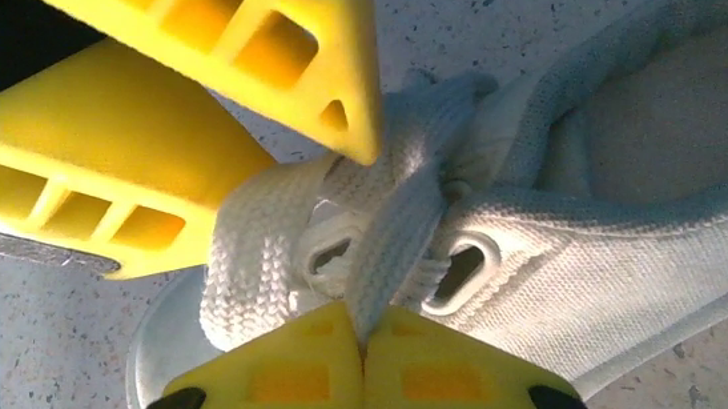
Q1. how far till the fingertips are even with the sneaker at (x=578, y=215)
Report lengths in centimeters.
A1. 1.3

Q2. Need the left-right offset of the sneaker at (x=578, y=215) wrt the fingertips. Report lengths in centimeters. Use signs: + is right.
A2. 4.0

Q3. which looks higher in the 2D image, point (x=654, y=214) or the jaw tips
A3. point (x=654, y=214)

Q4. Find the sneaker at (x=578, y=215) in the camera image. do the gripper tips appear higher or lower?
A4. lower

